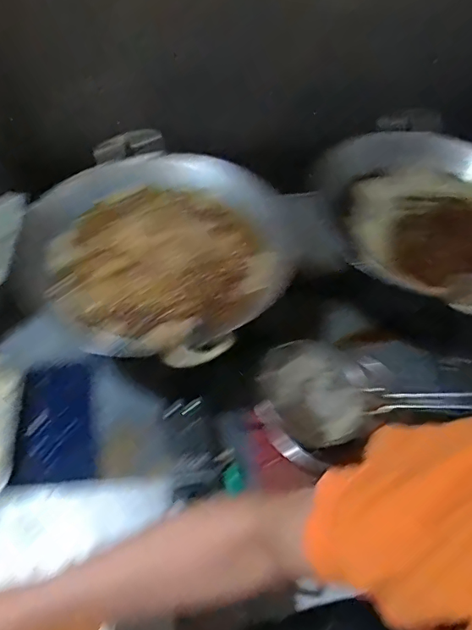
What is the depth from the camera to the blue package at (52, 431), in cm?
89.4
